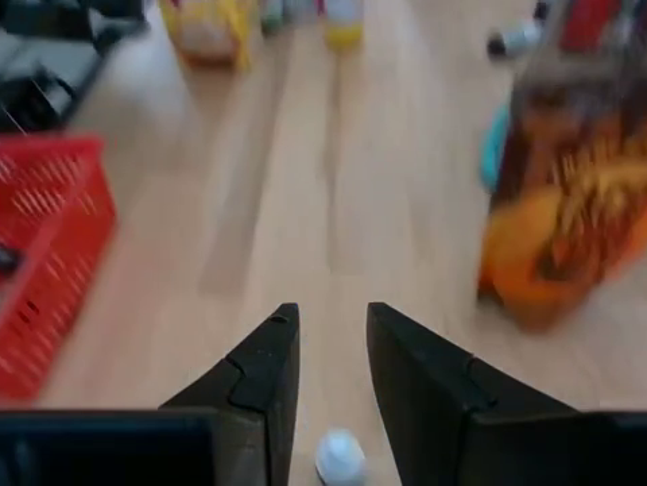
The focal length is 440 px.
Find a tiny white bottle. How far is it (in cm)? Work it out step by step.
Position in the image: (340, 456)
Edges: (316, 457), (364, 457)
Size in the image = 364 − 316 = 48 px
Physical size ≈ 1.7 cm
Distance from the camera = focal length × physical size / size in the image = 440 × 1.7 / 48 = 15.6 cm
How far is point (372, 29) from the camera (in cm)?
41.3
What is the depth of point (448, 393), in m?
0.06
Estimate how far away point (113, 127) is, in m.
0.36
